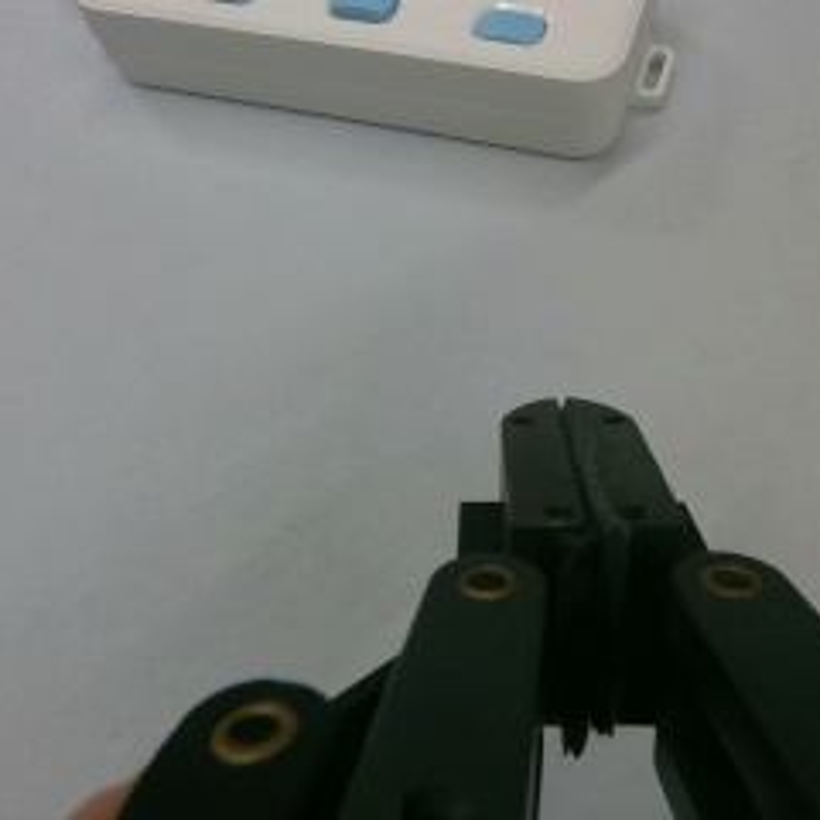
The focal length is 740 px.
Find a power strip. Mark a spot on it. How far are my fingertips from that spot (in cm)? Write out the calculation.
Where the fingertips would meet: pixel (565, 459), depth ≈ 11.4 cm
Power strip: pixel (521, 76), depth ≈ 19.0 cm
Forward = object depth - fingertip depth = 19.0 - 11.4 = 7.6 cm
Right of the fingertips ≈ -0.5 cm
Down from the fingertips ≈ -9.3 cm
Distance = √(forward² + right² + down²) = √(7.6² + (-0.5)² + (-9.3)²) = 12.0 cm
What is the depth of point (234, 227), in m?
0.211
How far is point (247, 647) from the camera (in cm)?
16.2
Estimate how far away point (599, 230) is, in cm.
20.2
